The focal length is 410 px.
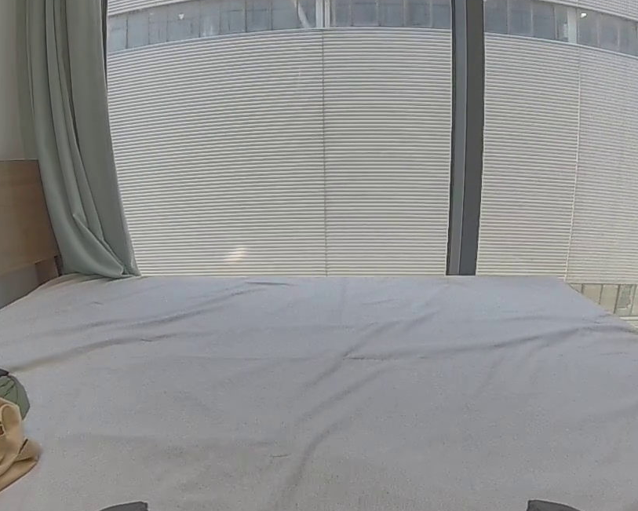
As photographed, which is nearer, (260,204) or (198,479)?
(198,479)

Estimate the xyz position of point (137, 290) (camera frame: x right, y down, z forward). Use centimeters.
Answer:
(-60.8, 10.9, 129.9)

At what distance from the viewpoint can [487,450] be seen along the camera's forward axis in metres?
0.485

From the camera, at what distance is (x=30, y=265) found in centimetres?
135.3

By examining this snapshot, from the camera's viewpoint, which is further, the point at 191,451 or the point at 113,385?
the point at 113,385

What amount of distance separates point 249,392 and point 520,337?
62.2 centimetres

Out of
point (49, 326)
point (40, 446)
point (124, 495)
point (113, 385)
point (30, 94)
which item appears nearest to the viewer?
point (124, 495)

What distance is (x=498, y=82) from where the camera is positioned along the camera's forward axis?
132.7 centimetres

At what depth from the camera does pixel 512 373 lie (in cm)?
70.0

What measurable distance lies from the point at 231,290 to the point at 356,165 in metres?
0.662

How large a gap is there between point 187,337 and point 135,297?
1.325ft

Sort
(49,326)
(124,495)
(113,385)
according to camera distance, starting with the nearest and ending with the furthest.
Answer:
(124,495) → (113,385) → (49,326)

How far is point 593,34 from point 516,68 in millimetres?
368

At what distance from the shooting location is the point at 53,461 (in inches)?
18.67

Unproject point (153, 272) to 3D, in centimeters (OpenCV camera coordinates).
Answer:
(-67.8, 6.2, 160.6)

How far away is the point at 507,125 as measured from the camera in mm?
1351

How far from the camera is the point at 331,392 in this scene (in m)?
0.661

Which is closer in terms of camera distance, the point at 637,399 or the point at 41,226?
the point at 637,399

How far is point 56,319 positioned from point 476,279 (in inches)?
52.47

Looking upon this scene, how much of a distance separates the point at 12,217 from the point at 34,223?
118 millimetres

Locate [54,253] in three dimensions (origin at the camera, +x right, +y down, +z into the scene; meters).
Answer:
(-1.064, -0.027, 1.481)

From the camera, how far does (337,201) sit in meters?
1.553

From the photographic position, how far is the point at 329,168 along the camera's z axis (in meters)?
1.532
